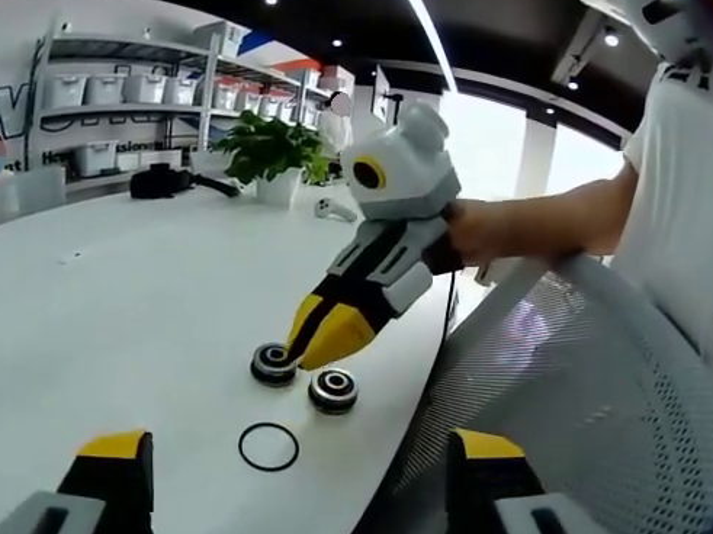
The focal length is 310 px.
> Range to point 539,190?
That's 482 cm.
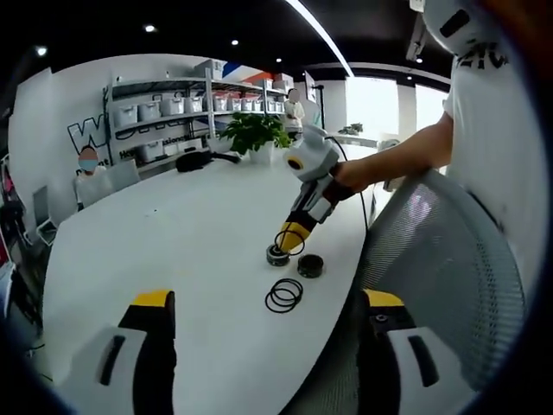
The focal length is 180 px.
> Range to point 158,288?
That's 25 cm.
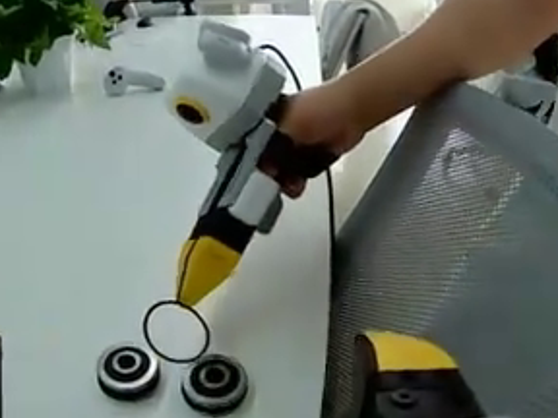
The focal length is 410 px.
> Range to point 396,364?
That's 10 cm.
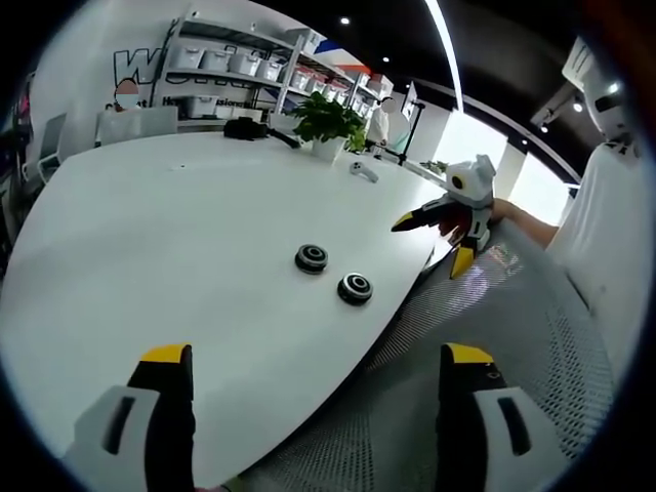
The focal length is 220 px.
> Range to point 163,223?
That's 27 cm.
